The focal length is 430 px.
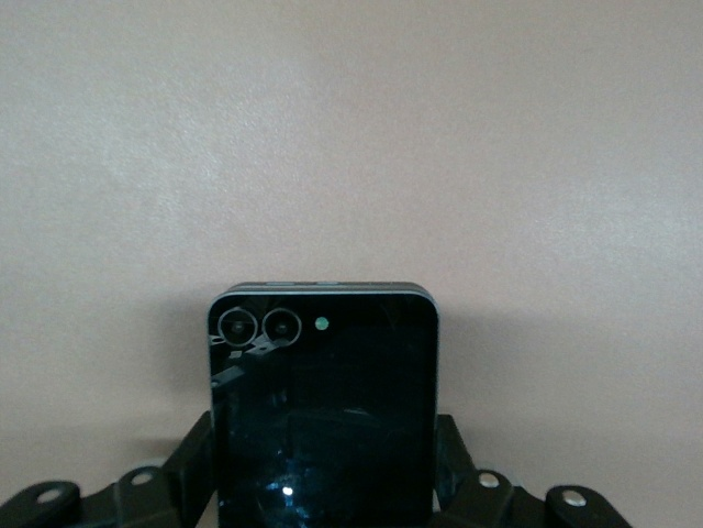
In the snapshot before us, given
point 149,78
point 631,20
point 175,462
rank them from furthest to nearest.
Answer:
1. point 631,20
2. point 149,78
3. point 175,462

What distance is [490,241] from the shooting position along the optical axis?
16.5cm

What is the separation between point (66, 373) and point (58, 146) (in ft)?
0.25

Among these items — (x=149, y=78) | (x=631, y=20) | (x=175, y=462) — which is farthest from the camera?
(x=631, y=20)

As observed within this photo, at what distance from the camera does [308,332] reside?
132mm

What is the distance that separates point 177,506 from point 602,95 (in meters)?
0.21

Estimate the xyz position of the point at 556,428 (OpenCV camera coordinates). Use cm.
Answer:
(8.2, 6.5, 17.2)

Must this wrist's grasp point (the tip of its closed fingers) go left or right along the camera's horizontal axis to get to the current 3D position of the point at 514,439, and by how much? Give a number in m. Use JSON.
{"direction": "right", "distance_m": 0.074}

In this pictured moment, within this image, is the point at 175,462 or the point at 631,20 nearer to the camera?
the point at 175,462

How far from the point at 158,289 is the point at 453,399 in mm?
116

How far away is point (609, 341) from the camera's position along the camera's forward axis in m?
0.17

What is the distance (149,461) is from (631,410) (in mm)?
190

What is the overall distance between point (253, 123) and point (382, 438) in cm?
11.5

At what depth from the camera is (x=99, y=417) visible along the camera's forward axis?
0.15 m

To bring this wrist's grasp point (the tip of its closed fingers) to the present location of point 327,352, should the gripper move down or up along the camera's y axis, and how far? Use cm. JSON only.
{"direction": "up", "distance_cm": 3.6}

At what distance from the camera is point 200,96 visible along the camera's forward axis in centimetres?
14.5

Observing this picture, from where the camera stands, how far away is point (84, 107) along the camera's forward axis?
0.14 meters

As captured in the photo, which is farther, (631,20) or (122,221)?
(631,20)

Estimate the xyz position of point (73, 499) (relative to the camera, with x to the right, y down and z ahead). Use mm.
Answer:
(-70, 57, 105)

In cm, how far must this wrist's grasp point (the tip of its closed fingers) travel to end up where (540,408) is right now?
8.6

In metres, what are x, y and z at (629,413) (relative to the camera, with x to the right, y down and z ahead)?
(0.115, 0.060, 0.177)

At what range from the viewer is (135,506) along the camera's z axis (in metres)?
0.10

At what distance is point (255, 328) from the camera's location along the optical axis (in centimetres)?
13.1

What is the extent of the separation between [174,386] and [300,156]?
9.2 centimetres

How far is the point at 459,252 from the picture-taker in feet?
0.54

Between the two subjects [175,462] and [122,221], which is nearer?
[175,462]

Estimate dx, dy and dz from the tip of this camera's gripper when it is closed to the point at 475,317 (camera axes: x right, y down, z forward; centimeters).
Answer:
(5.7, -4.3, 0.1)
